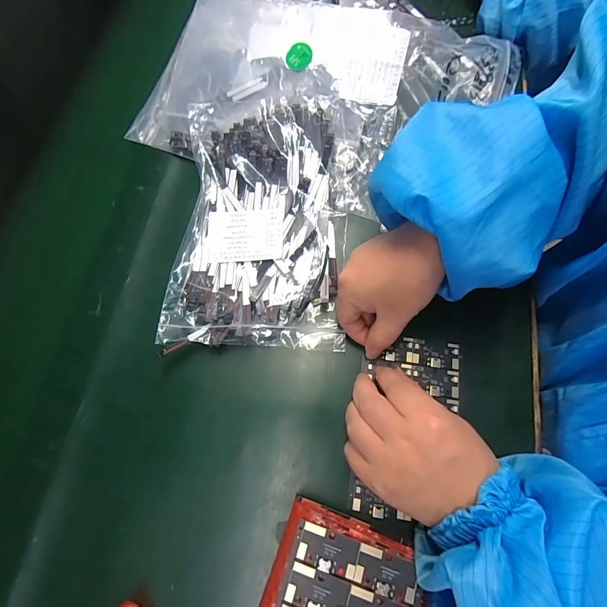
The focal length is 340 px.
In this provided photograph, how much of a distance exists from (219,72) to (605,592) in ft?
1.516

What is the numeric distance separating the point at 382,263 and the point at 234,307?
4.97 inches

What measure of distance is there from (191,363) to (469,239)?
0.728 ft

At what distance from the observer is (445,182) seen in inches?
7.62

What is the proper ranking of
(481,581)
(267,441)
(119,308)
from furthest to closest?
(119,308) → (267,441) → (481,581)

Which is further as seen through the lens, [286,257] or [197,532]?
[286,257]

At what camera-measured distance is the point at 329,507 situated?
0.784ft

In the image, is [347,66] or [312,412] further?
[347,66]

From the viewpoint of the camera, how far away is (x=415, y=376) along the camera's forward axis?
0.886 ft

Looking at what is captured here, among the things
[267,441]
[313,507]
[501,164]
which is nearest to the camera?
[501,164]

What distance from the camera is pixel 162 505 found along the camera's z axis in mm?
247

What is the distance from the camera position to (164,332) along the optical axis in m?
0.276

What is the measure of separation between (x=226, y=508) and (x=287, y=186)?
27.5 centimetres

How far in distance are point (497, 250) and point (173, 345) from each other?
0.776 feet

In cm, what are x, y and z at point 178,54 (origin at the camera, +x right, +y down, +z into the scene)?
(-12.9, -25.6, 35.0)

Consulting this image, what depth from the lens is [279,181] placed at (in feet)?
1.047

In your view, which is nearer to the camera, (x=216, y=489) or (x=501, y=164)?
(x=501, y=164)

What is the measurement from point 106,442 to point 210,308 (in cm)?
13.2

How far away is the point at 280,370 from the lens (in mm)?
275

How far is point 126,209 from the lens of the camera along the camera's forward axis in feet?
1.073

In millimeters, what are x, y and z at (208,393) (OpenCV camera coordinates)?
(-78, 74, 271)

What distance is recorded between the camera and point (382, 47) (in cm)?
30.6

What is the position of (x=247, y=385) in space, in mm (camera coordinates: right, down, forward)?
(-46, 67, 273)
